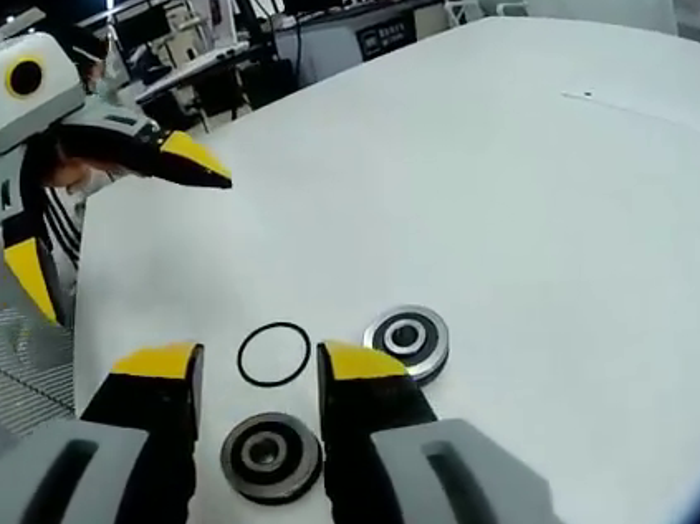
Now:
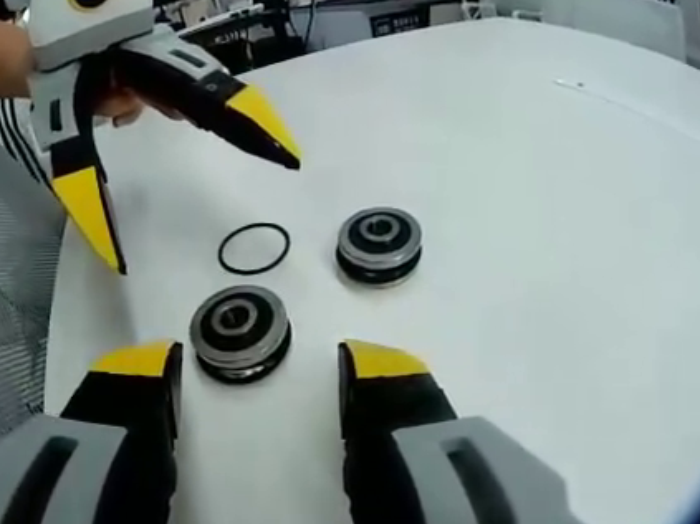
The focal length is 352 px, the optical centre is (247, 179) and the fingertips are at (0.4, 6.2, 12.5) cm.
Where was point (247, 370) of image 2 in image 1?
[280, 497]
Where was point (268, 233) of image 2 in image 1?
[287, 334]
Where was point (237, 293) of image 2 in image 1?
[264, 422]
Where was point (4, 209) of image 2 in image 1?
[13, 298]
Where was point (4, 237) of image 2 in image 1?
[20, 330]
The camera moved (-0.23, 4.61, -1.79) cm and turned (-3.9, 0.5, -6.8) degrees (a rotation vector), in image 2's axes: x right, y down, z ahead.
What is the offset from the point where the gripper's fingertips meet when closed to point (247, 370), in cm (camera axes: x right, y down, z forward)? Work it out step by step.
In image 1: (280, 497)
Lens distortion: too large to triangulate
Estimated depth ≈ 12.4 cm
Right of the camera ≈ 0.0 cm
Down from the camera ≈ 7.5 cm
Offset = (right, down, depth) - fingertips = (0.0, 7.5, 12.4) - (0.4, 6.2, 12.5) = (-0.4, 1.3, -0.1) cm
If I closed now, would that point be between the fingertips? maybe
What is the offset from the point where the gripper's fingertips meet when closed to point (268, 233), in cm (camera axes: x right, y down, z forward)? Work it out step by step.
In image 1: (287, 334)
Lens distortion: too large to triangulate
Estimated depth ≈ 21.4 cm
Right of the camera = (x - centre x) × depth / focal length = (268 - 247) × 21.4 / 352 = 1.3 cm
Down from the camera = (y - centre y) × depth / focal length = (233 - 179) × 21.4 / 352 = 3.3 cm
Offset = (right, down, depth) - fingertips = (1.3, 3.3, 21.4) - (0.4, 6.2, 12.5) = (0.9, -2.9, 8.9) cm
If I closed now, would that point be between the fingertips? no
